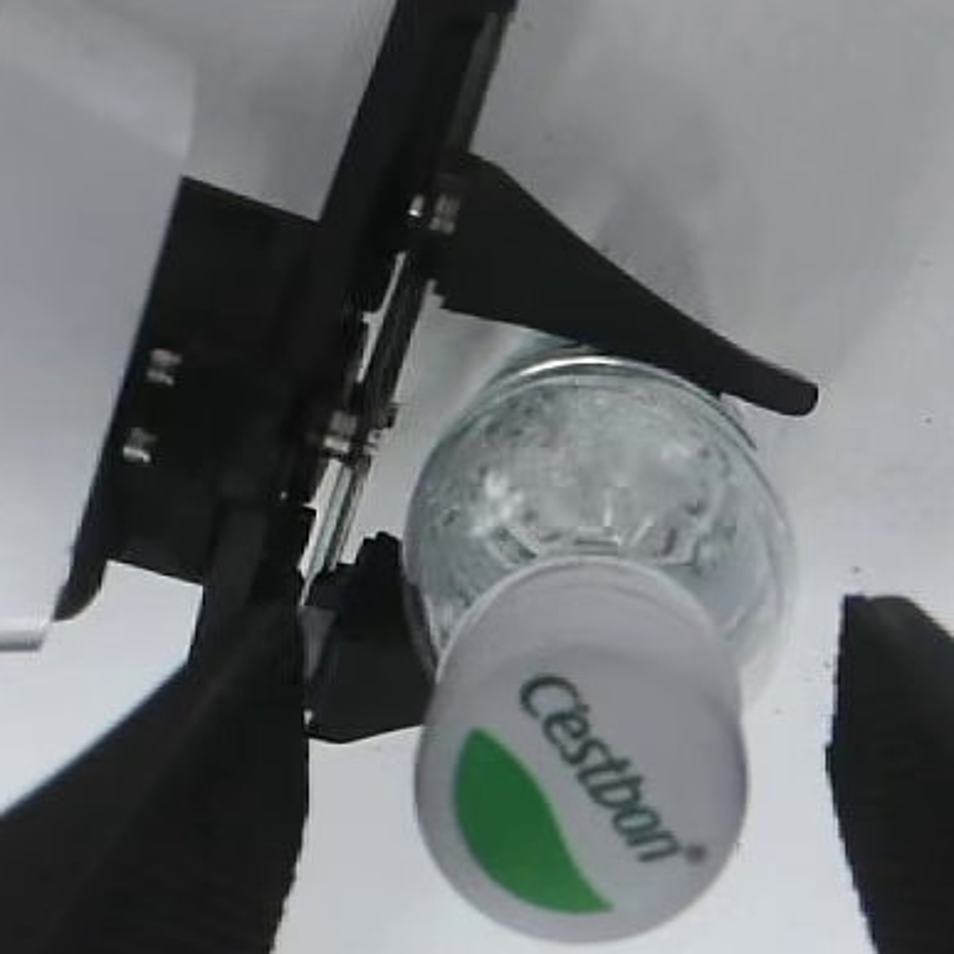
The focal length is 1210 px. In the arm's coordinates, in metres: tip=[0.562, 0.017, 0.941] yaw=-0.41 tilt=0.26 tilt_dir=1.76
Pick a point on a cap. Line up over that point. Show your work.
Cap: pixel (582, 784)
Spot straight below the gripper: (572, 696)
Gap right in the picture ≈ 0.002 m
Gap up in the picture ≈ -0.007 m
Picture right, in the arm's axes = (cos(yaw), sin(yaw)) = (cos(-0.41), sin(-0.41)) = (0.917, -0.399)
Picture up, in the arm's axes = (-sin(yaw), cos(yaw)) = (0.399, 0.917)
Move = gap right * picture right + gap up * picture up = 0.002 * (0.917, -0.399) + (-0.007) * (0.399, 0.917) = (-0.001, -0.007) m
Goal = tip + move = (0.562, 0.017) + (-0.001, -0.007) = (0.561, 0.010) m
Distance to move = sqrt((-0.001)^2 + (-0.007)^2) = 0.007 m
Lined up before moving (within 0.02 m)? 0.007 < 0.02, so yes
